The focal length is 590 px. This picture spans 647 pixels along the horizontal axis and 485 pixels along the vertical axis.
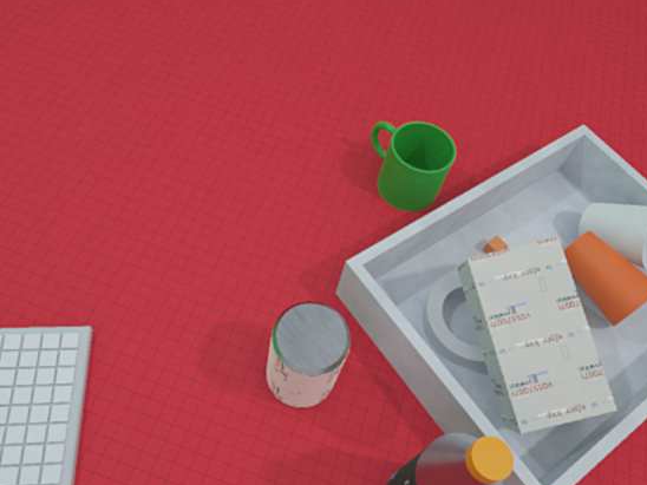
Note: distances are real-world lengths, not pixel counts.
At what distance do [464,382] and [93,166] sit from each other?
0.523m

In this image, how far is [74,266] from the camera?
672 mm

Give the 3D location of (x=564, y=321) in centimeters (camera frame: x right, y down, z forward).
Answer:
(23.9, 7.8, 58.9)

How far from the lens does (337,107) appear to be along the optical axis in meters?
0.856

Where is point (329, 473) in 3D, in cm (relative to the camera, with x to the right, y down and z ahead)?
(0.6, 23.3, 58.9)

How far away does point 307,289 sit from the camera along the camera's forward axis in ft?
2.281

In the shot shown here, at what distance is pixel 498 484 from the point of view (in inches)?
17.31

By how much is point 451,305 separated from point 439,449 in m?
0.269

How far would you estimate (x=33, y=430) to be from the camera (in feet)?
1.830

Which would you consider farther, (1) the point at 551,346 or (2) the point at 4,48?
(2) the point at 4,48

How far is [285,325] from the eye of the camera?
0.549 meters

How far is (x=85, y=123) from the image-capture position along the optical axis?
2.566 ft

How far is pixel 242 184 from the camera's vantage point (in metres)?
0.763

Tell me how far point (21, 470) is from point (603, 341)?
64.3 cm

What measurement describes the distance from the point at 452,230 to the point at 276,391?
12.17 inches
